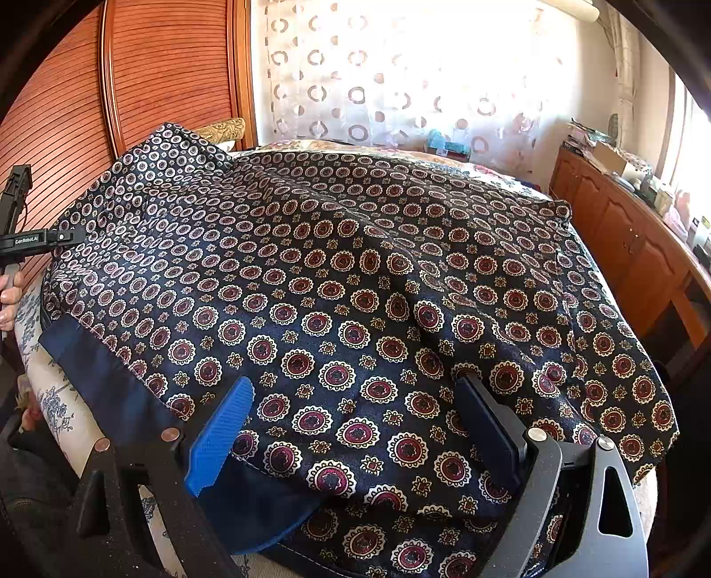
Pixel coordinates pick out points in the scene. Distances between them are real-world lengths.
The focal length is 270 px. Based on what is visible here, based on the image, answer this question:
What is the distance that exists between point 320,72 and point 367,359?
6.710 ft

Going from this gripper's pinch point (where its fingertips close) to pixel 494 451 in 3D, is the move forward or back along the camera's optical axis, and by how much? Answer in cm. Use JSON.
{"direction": "back", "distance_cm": 5.5}

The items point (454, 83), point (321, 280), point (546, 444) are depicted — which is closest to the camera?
point (546, 444)

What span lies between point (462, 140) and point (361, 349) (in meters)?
1.936

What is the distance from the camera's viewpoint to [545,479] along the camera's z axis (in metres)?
0.047

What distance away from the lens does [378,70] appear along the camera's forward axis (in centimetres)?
133.1

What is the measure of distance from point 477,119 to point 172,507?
2055 mm

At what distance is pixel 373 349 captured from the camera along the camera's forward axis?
14.6 cm

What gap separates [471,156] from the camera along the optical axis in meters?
1.588

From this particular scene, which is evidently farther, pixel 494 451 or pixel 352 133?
pixel 352 133

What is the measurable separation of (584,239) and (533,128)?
35.24 inches

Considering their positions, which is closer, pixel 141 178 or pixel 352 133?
pixel 141 178

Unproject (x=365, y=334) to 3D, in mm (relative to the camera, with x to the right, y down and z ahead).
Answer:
(6, 17, 153)

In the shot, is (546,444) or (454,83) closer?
(546,444)

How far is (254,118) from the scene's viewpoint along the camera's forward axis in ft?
5.452

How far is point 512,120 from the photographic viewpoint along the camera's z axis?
132.5 centimetres

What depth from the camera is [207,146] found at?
351 millimetres

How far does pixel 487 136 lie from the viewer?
1.460m

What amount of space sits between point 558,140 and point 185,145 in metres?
2.163

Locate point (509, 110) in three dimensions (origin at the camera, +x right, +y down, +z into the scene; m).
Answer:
(1.039, -1.288, 1.282)

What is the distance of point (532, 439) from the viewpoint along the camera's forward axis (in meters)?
0.066

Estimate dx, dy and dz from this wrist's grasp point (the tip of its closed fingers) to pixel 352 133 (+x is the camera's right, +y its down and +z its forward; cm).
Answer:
(-0.9, -122.3, 153.8)

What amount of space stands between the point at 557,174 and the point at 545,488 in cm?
199.4

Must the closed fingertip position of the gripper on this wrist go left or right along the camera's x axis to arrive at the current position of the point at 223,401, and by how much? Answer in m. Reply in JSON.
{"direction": "left", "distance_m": 0.048}

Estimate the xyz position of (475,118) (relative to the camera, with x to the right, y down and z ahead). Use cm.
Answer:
(81.1, -122.9, 140.4)

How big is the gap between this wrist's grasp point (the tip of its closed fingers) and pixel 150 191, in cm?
37.2

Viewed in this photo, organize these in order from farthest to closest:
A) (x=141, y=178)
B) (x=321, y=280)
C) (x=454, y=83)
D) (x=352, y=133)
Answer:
(x=352, y=133) > (x=454, y=83) > (x=141, y=178) > (x=321, y=280)
